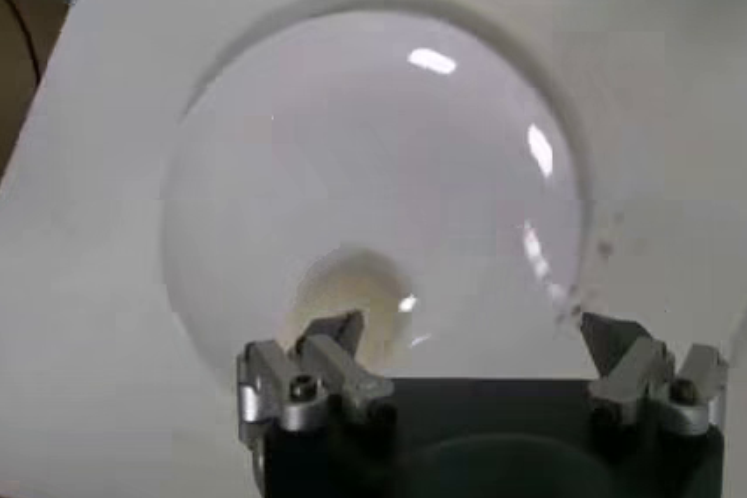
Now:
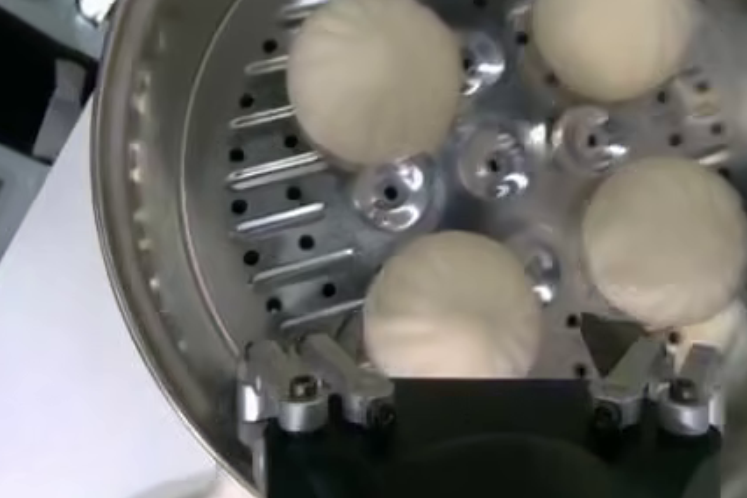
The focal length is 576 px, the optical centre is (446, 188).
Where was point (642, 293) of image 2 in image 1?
out of view
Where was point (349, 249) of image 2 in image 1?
out of view
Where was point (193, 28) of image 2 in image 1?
out of view
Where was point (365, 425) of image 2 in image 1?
on the gripper
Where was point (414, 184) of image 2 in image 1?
out of view
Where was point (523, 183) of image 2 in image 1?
out of view
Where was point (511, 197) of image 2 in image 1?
out of view
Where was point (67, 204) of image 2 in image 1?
out of view
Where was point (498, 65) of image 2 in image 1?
out of view
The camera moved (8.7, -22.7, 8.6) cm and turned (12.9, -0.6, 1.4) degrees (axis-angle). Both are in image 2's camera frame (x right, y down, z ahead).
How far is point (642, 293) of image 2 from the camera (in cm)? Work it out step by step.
In image 1: out of view, so can't triangulate
Estimated depth ≈ 24.2 cm
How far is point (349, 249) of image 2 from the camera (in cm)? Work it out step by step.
In image 1: out of view, so can't triangulate
Estimated depth ≈ 26.0 cm
